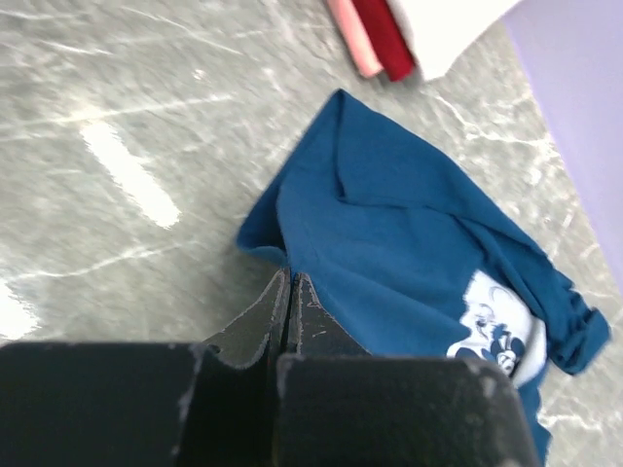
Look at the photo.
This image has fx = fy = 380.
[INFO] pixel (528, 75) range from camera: 52.6 centimetres
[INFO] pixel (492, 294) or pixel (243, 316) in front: pixel (243, 316)
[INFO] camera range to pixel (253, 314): 10.0 centimetres
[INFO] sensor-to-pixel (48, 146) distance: 25.7 centimetres
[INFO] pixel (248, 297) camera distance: 32.5 centimetres
